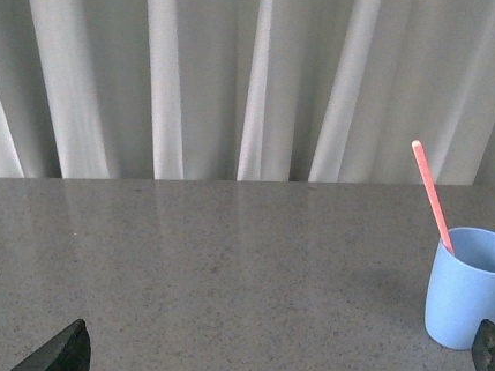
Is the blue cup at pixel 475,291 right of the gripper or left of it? Right
